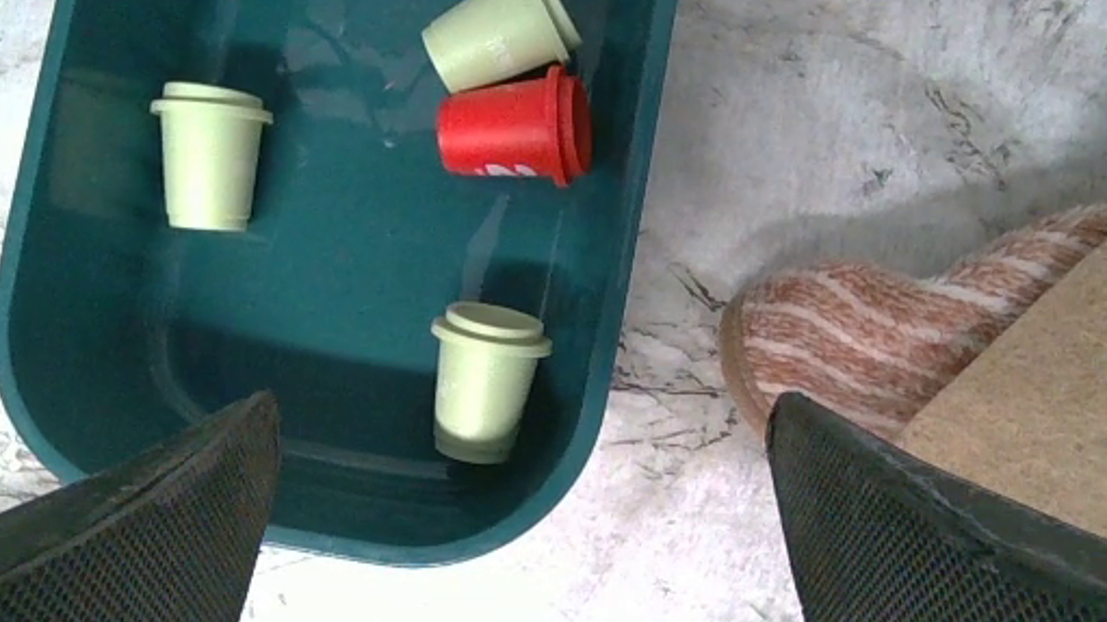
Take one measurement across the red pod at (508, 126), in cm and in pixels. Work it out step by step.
True span ≈ 4.6 cm
Opposite edges: (438, 126), (590, 126)
Span in pixels = 590 - 438 = 152 px
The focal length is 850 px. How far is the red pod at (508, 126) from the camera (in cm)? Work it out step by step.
Depth = focal length * true span / span in pixels = 850 * 4.6 / 152 = 25.7 cm
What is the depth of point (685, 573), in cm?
27.5
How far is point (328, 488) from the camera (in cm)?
25.8
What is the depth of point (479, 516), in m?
0.23
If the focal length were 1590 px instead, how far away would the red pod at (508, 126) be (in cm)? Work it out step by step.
Depth = focal length * true span / span in pixels = 1590 * 4.6 / 152 = 48.1 cm
